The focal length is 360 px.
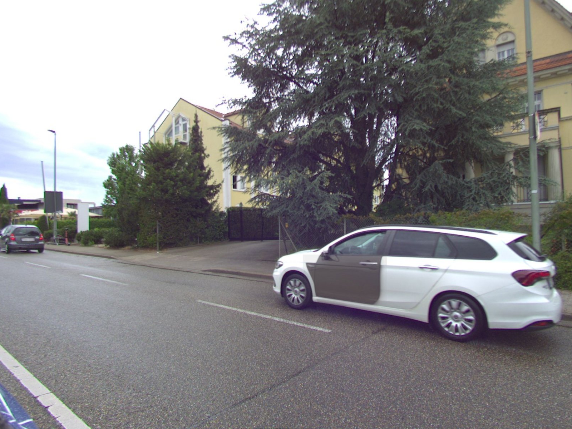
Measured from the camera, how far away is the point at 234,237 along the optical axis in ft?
74.8

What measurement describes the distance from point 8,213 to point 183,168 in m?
32.2

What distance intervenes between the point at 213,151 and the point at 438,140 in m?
25.8

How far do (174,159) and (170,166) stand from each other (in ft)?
1.59

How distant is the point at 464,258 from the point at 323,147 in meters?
10.8

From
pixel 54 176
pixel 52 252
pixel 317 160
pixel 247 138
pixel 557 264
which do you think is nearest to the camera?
pixel 557 264

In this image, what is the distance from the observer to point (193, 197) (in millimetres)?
20206

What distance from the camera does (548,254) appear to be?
4.07m

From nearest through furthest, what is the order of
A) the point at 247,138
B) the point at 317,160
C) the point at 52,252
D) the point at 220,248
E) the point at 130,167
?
the point at 247,138 → the point at 317,160 → the point at 220,248 → the point at 52,252 → the point at 130,167

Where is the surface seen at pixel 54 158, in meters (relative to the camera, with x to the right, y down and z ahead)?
(-18.50, -4.38, 28.16)

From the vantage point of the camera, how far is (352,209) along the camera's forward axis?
1881cm

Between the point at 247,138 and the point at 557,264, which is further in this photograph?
the point at 247,138

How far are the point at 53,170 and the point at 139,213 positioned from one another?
14.0 meters

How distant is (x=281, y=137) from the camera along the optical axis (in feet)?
40.5

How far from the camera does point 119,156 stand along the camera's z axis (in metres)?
46.1

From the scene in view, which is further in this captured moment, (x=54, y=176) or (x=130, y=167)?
(x=130, y=167)

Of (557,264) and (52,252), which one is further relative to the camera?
(52,252)

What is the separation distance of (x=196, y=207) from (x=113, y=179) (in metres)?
30.0

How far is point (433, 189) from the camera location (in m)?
13.0

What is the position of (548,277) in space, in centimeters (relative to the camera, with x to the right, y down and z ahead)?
(292, 68, 404)

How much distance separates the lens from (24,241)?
61.8 feet

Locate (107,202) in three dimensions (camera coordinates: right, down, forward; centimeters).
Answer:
(-2283, -150, 4513)

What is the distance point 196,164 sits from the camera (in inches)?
869
